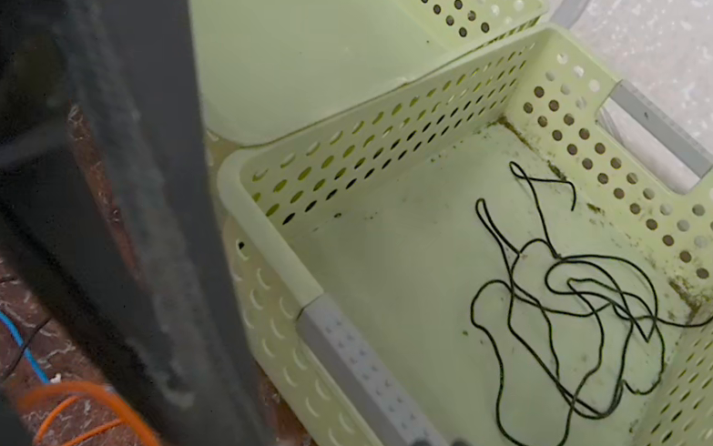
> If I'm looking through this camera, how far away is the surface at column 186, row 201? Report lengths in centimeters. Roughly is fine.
8
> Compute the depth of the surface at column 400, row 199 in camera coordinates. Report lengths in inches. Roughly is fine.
15
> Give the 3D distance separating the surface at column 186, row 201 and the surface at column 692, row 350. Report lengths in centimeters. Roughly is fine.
36
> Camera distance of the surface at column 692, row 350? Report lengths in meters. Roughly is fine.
0.36
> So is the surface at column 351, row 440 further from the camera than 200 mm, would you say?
yes
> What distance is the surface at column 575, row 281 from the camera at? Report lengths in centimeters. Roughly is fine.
39
